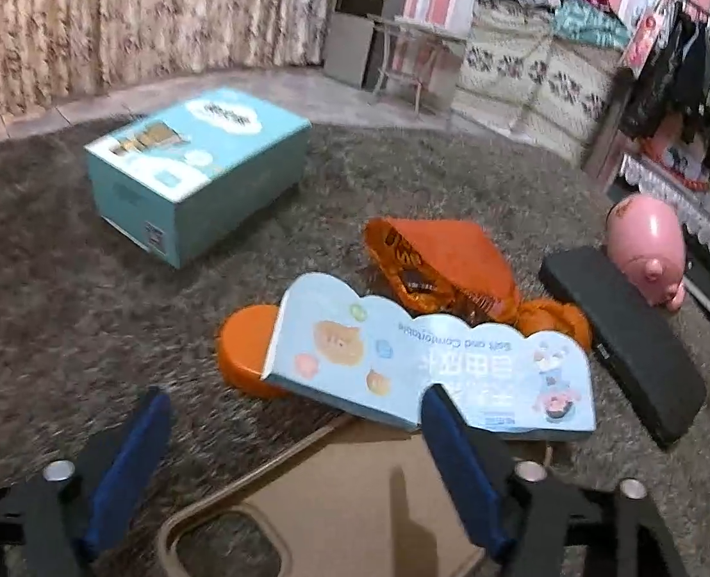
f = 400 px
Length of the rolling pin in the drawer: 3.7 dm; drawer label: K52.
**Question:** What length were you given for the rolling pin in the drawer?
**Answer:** The rolling pin's length was given as 3.7 dm.

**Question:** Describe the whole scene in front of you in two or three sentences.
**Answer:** Several items lie on a dark, fuzzy grey-brown surface, including a teal box, a light blue package with a scalloped edge, an orange wrapper, a long black case and a shiny pink object. A tan item shaped like a phone case is close to my gripper. In the background there are patterned curtains, a tiled floor and some hanging clothes.

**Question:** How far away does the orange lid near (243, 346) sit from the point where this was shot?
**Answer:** 5.7 inches

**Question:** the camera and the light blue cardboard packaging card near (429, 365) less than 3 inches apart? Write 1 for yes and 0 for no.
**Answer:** 0

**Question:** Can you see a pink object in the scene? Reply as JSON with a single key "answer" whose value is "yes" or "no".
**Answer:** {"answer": "yes"}

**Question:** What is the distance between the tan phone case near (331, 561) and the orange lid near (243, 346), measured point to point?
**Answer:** 3.4 inches

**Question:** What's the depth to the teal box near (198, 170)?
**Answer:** 6.3 inches

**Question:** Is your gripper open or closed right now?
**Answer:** My gripper is open.

